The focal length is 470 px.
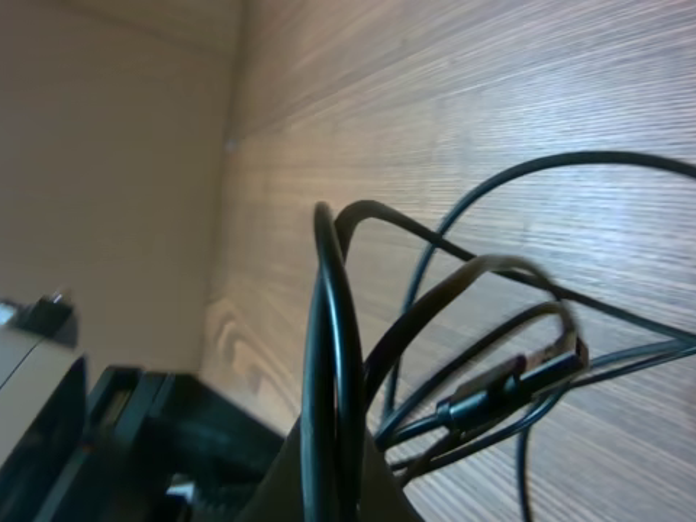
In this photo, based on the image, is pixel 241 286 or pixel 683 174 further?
pixel 241 286

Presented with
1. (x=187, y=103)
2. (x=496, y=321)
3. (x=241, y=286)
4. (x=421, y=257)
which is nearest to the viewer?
(x=496, y=321)

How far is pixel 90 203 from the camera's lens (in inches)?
31.01

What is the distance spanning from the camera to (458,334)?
32.7 cm

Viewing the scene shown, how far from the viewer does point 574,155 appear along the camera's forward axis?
0.26 metres

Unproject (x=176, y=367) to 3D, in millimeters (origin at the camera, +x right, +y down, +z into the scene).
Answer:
(-337, 208, 909)

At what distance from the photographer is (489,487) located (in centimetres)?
29.4

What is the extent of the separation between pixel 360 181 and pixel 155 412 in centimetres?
33.3

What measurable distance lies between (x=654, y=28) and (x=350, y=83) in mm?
306

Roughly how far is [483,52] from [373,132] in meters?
0.14

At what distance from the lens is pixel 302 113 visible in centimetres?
59.1

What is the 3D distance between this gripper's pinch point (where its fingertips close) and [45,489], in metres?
0.09

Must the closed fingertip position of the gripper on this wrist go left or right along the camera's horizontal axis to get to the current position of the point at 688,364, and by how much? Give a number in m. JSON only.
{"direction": "right", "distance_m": 0.151}

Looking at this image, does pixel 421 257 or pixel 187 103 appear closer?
pixel 421 257

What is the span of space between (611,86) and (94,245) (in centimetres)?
80.3

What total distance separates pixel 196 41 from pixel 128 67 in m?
0.13

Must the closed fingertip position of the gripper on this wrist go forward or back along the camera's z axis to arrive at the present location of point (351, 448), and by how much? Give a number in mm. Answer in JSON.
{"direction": "back", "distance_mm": 23}

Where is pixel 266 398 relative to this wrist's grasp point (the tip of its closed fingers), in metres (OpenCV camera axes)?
(-0.106, 0.147, 0.526)

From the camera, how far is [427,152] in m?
0.37

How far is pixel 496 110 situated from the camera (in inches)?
12.34

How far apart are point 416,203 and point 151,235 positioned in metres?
0.62

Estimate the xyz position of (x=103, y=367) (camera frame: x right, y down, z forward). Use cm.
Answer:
(-44.5, 19.4, 83.9)

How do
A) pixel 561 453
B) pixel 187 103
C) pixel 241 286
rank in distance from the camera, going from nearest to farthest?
pixel 561 453 → pixel 241 286 → pixel 187 103

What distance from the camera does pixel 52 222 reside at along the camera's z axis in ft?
2.50

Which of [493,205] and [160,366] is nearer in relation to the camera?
[493,205]

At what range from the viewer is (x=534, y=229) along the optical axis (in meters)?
0.28

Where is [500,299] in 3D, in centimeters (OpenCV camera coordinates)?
(9.6, 2.4, 29.8)
